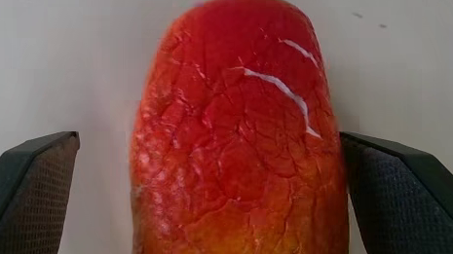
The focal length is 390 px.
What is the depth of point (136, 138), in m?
0.080
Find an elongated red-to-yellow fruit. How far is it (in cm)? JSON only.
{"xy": [241, 193], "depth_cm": 7.0}
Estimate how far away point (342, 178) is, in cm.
7.8
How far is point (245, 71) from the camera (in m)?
0.082
